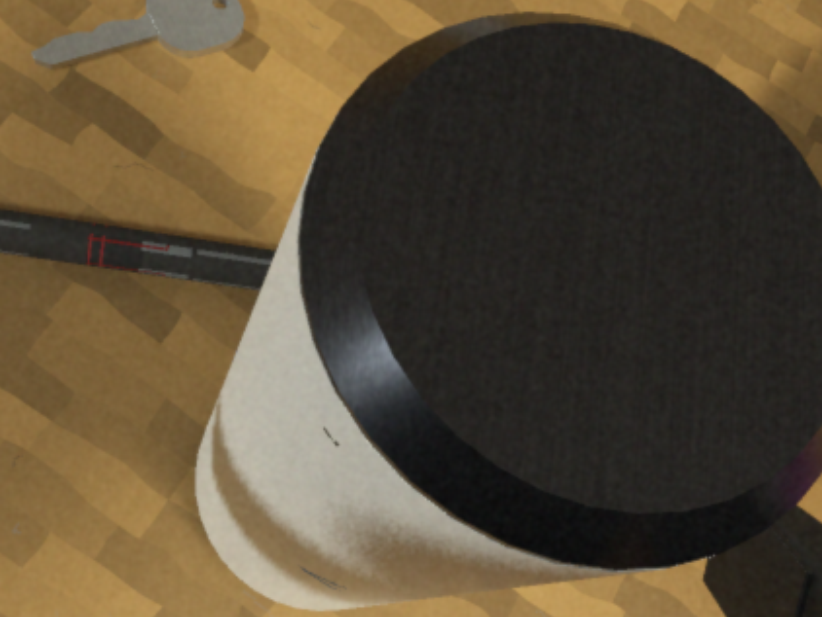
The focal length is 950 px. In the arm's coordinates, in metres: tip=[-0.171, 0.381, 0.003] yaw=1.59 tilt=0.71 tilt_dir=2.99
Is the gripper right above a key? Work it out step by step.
Key: pixel (164, 22)
Where the gripper would land, going straight down: (215, 564)
Gap right in the picture ≈ -0.021 m
Gap up in the picture ≈ 0.128 m
Picture right, in the arm's axes = (cos(yaw), sin(yaw)) = (cos(1.59), sin(1.59)) = (-0.019, 1.000)
Picture up, in the arm's axes = (-sin(yaw), cos(yaw)) = (-1.000, -0.019)
Move = gap right × picture right + gap up × picture up = -0.021 × (-0.019, 1.000) + 0.128 × (-1.000, -0.019) = (-0.128, -0.023) m
New position = tip + move = (-0.171, 0.381) + (-0.128, -0.023) = (-0.299, 0.358) m
Length of the move = √((-0.128)² + (-0.023)²) = 0.130 m
Lined up (within 0.02 m)? 0.130 ≥ 0.02, so no
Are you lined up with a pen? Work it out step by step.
Pen: pixel (90, 244)
Where the gripper would land, going straight down: (215, 564)
Gap right in the picture ≈ -0.032 m
Gap up in the picture ≈ 0.066 m
Picture right, in the arm's axes = (cos(yaw), sin(yaw)) = (cos(1.59), sin(1.59)) = (-0.019, 1.000)
Picture up, in the arm's axes = (-sin(yaw), cos(yaw)) = (-1.000, -0.019)
Move = gap right × picture right + gap up × picture up = -0.032 × (-0.019, 1.000) + 0.066 × (-1.000, -0.019) = (-0.065, -0.033) m
New position = tip + move = (-0.171, 0.381) + (-0.065, -0.033) = (-0.236, 0.348) m
Length of the move = √((-0.065)² + (-0.033)²) = 0.073 m
Lined up (within 0.02 m)? 0.073 ≥ 0.02, so no
